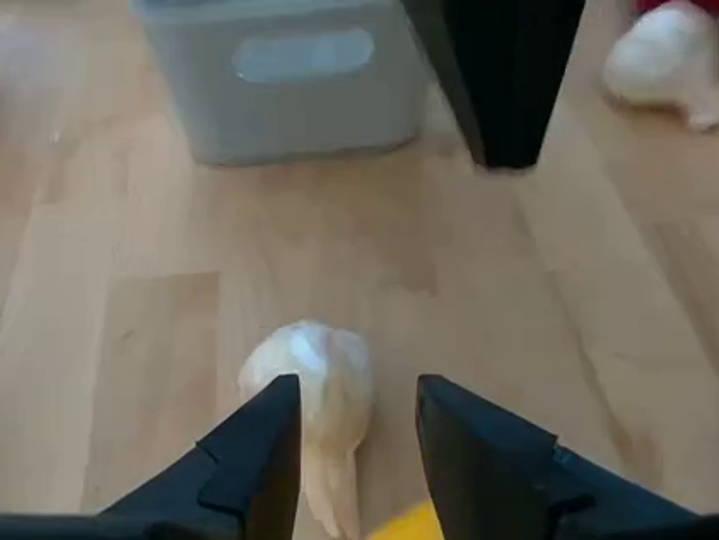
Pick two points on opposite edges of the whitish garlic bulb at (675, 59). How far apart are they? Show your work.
Real size ~ 4.9 cm
Edge pixels: (621, 37), (718, 77)
Size in the image = sqrt((718 - 621)**2 + (77 - 37)**2) = 105 px
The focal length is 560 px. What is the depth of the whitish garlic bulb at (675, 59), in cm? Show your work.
Distance = focal length * real size / size in the image = 560 * 4.9 / 105 = 26.1 cm
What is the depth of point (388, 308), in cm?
22.7
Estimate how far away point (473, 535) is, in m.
0.08
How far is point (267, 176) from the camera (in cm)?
27.4
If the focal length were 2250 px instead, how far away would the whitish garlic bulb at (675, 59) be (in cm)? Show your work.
Distance = focal length * real size / size in the image = 2250 * 4.9 / 105 = 105.0 cm
